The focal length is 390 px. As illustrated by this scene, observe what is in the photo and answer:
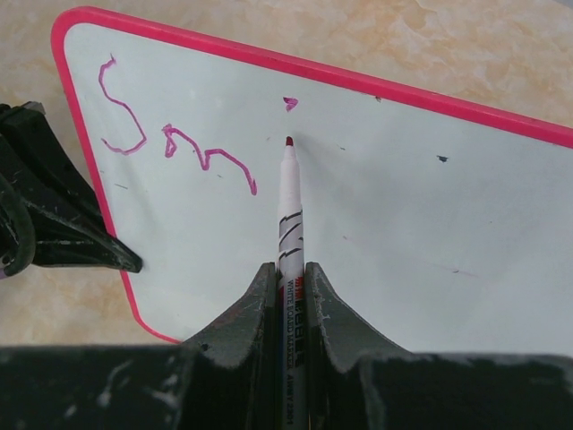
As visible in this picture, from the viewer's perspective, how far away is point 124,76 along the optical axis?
0.191 metres

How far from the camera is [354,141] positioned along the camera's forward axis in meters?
0.174

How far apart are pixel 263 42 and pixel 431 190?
301 mm

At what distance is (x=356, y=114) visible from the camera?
0.545ft

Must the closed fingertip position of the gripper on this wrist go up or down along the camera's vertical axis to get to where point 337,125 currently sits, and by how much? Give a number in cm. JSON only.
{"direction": "up", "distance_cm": 6.1}

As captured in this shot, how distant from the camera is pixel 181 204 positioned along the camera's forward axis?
23.5 centimetres

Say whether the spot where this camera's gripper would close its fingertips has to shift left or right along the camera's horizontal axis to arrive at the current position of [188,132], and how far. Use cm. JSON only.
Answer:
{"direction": "left", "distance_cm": 5.3}

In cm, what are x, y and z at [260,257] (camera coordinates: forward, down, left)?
(24.2, 2.6, 1.6)

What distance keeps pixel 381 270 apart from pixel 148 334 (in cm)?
26.6

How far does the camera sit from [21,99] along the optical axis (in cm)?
43.7

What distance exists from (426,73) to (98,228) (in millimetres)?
328

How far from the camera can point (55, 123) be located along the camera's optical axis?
428 mm

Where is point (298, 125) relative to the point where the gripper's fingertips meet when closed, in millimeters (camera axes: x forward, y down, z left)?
(30, -63, -3)

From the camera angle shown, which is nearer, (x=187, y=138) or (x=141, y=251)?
(x=187, y=138)

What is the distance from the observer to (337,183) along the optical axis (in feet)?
0.627

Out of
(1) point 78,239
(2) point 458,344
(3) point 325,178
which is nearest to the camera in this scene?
(3) point 325,178

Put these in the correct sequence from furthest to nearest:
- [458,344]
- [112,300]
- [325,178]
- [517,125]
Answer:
1. [112,300]
2. [458,344]
3. [325,178]
4. [517,125]

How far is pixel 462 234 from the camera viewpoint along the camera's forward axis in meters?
0.186

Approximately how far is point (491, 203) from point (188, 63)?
15.1 cm

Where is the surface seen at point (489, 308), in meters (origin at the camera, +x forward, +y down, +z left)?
(0.211, 0.053, -0.114)

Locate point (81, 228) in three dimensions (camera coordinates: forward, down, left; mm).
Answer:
(267, 9, 138)

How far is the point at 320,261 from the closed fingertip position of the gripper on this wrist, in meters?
0.081

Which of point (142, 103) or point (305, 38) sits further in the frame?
point (305, 38)

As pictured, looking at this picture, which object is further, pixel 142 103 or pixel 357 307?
pixel 357 307

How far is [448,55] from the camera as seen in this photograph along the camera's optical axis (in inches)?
14.96

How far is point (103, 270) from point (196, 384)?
408 mm

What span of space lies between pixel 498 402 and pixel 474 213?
16.4 centimetres
